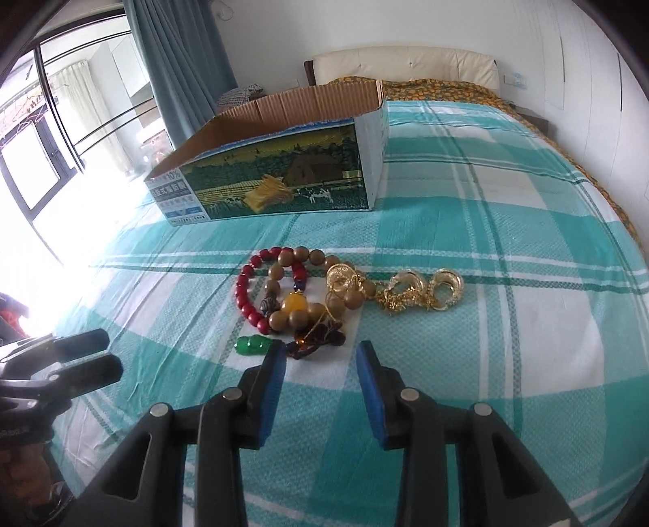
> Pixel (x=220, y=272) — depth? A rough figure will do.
~21 centimetres
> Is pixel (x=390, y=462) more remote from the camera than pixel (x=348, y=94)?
no
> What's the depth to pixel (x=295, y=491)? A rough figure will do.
~9 centimetres
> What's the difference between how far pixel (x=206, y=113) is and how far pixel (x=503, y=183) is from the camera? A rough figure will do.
~124 centimetres
